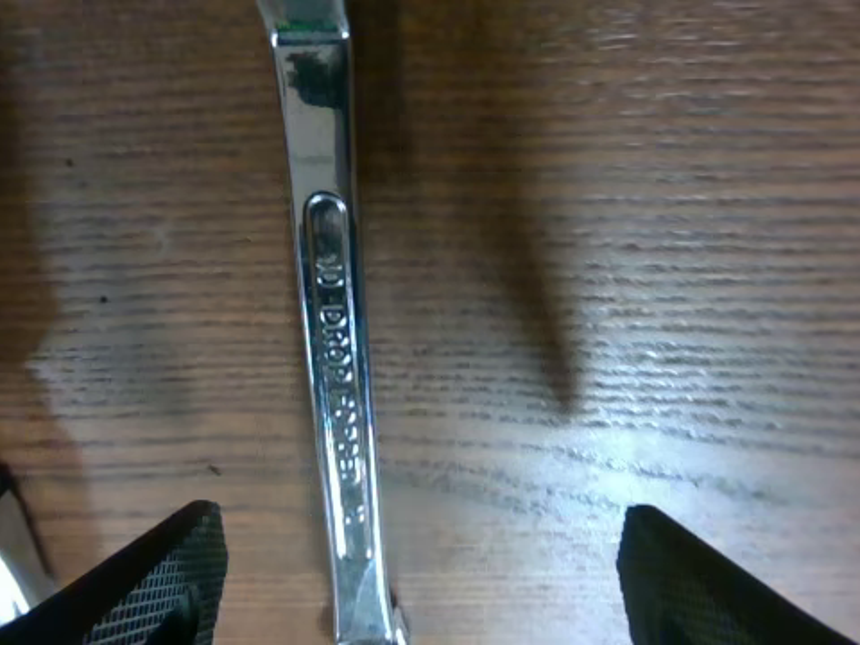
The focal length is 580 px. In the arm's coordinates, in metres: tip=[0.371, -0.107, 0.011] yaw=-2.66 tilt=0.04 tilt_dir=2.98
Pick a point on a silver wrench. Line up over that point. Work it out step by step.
Silver wrench: pixel (309, 29)
Spot straight below the gripper: (418, 451)
Offset right in the picture ≈ -0.015 m
Offset up in the picture ≈ 0.073 m
Picture right, in the arm's axes = (cos(yaw), sin(yaw)) = (cos(-2.66), sin(-2.66)) = (-0.886, -0.463)
Picture up, in the arm's axes = (-sin(yaw), cos(yaw)) = (0.463, -0.886)
Move = offset right × picture right + offset up × picture up = -0.015 × (-0.886, -0.463) + 0.073 × (0.463, -0.886) = (0.047, -0.058) m
Goal = tip + move = (0.371, -0.107) + (0.047, -0.058) = (0.418, -0.165) m
Length of the move = √(0.047² + (-0.058)²) = 0.075 m
Lined up before the move (within 0.02 m)? 0.075 ≥ 0.02, so no
